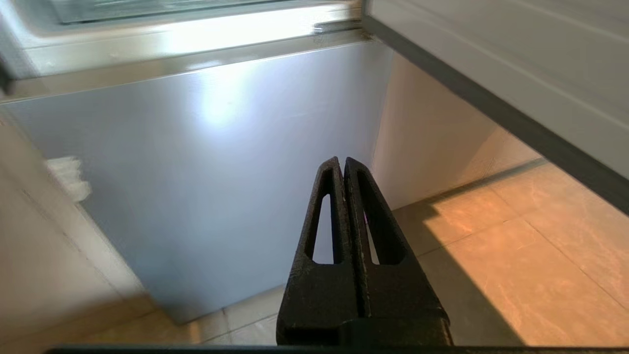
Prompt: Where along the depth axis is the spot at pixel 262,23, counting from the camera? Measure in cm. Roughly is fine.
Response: 54 centimetres.

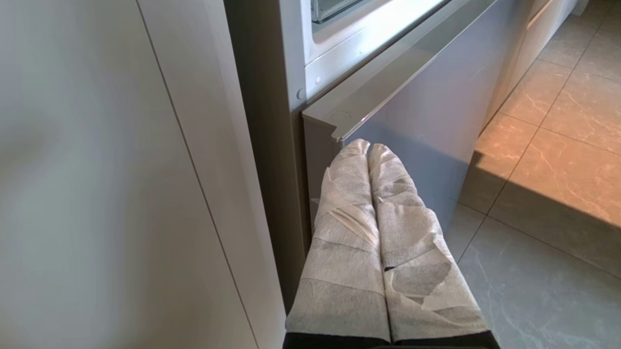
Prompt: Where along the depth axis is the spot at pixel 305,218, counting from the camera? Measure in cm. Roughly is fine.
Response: 50 centimetres.

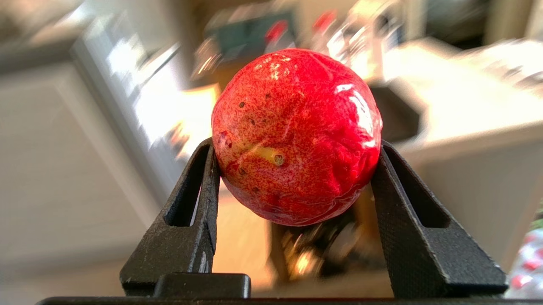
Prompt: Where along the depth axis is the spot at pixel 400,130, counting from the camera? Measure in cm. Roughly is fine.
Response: 54 centimetres.

